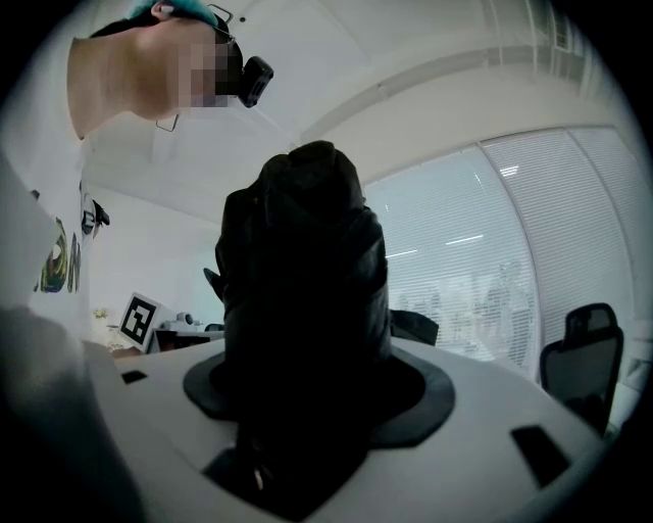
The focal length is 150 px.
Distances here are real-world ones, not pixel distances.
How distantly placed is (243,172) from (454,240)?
103.96 inches

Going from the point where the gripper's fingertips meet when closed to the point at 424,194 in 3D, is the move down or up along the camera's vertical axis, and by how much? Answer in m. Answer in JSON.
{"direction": "up", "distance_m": 0.578}

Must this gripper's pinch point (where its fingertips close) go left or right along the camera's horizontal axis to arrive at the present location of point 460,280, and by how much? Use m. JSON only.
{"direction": "right", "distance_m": 0.893}

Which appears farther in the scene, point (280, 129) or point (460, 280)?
point (280, 129)

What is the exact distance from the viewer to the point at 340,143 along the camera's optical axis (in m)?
1.779

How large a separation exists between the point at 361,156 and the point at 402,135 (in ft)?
1.632

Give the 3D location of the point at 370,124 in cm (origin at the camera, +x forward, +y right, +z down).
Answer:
(152.2, 54.9, -169.9)

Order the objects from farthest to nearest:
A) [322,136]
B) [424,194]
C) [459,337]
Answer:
[322,136] > [424,194] > [459,337]

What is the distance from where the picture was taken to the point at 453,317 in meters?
0.814

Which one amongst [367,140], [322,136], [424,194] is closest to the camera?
[424,194]

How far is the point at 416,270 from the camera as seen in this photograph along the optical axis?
3.373 feet

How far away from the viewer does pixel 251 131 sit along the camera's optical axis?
1.441 meters

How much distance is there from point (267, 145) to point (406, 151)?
1715 mm

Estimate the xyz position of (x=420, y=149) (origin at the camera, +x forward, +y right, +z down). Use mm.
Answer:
(1113, 866, -1017)

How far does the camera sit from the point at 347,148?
1682 millimetres

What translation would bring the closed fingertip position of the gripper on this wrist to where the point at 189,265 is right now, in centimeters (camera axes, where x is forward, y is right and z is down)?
(179.7, -210.3, 2.6)

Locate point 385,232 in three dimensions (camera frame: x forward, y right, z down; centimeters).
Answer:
(123.4, 48.7, -23.1)

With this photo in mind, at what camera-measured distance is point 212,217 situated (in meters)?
2.408

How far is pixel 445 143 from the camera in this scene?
971 millimetres

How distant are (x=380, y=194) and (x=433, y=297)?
0.978 metres

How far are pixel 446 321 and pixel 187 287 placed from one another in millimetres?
3023

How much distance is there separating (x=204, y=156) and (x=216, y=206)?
978 mm

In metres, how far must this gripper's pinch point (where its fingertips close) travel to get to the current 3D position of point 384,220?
1.314

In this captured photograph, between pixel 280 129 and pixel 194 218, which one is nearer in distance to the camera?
pixel 280 129

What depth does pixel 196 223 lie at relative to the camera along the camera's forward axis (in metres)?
2.128

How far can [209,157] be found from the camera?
59.09 inches
